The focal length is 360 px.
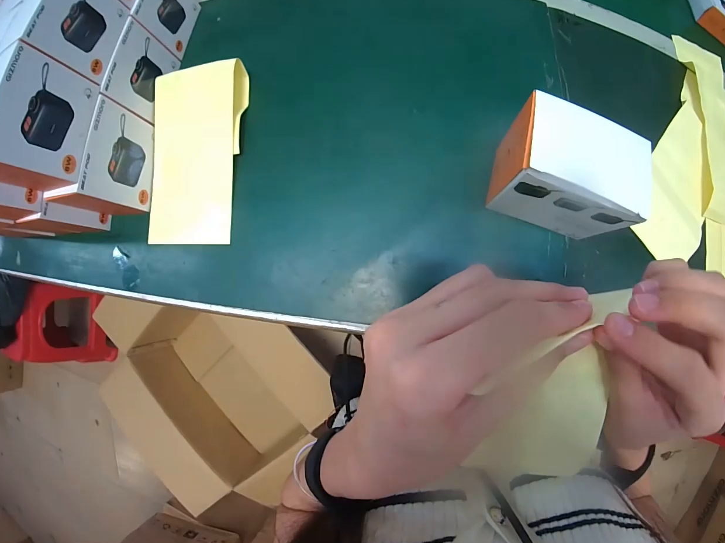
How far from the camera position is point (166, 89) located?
31.4 cm

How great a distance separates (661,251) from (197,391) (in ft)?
4.188

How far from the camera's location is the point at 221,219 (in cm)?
32.7

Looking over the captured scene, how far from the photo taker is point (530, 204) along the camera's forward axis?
0.291 meters

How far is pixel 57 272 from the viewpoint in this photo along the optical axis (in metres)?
0.362

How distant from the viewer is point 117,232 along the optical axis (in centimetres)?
34.8

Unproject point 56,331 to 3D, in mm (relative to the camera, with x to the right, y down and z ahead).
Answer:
(-1372, 245, 1159)

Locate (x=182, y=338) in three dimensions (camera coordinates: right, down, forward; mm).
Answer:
(-623, 225, 1117)

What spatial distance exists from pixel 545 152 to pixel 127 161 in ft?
1.186

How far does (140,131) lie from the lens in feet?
1.001

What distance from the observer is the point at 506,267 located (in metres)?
0.303

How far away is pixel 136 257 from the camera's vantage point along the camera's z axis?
0.343 m

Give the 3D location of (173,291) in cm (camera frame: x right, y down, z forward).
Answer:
(-19.5, 1.8, 33.6)

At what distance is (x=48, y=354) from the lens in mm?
876

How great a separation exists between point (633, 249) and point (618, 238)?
21 mm
